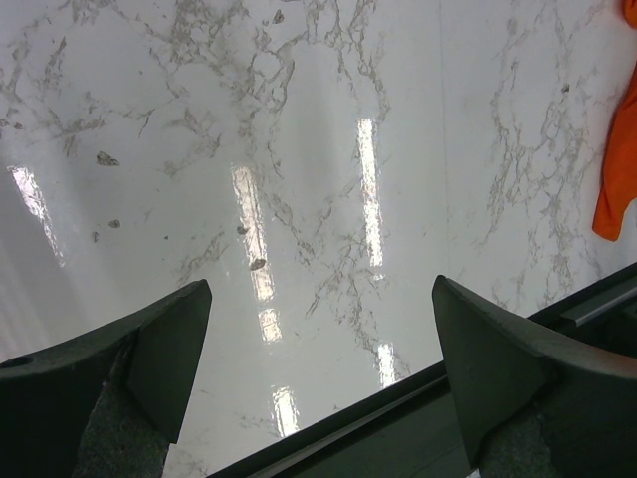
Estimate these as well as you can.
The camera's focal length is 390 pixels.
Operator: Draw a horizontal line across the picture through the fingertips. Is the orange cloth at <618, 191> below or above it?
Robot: The orange cloth at <618, 191> appears above the fingertips in the picture.
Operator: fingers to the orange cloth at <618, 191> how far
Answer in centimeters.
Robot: Distance is 43.9 centimetres.
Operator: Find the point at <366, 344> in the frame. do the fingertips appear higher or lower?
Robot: The fingertips are higher in the frame.
